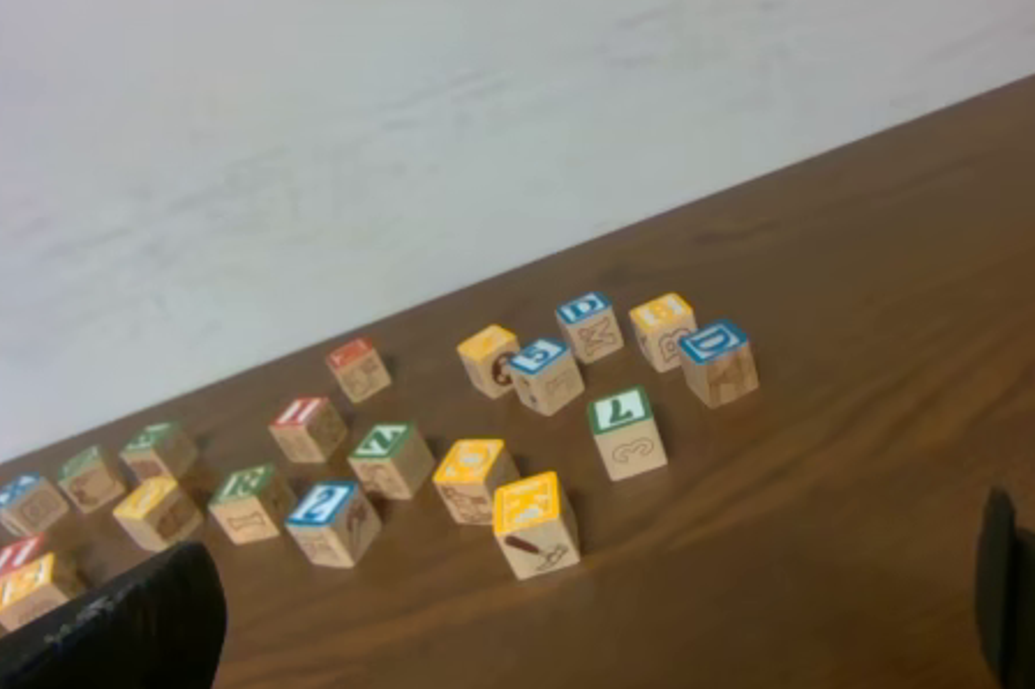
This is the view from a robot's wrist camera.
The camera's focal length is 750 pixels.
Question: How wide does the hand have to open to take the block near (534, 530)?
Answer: 3.3 cm.

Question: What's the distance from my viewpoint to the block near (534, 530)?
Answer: 32.1 cm.

